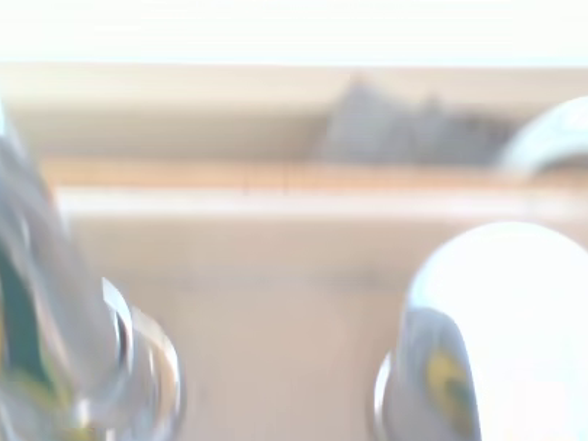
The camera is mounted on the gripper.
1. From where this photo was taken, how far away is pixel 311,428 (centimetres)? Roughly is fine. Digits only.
22
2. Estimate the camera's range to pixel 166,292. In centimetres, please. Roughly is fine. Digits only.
23
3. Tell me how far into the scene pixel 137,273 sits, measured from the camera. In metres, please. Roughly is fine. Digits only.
0.23
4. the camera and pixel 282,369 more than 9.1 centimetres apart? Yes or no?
yes
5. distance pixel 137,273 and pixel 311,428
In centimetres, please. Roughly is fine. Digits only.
6
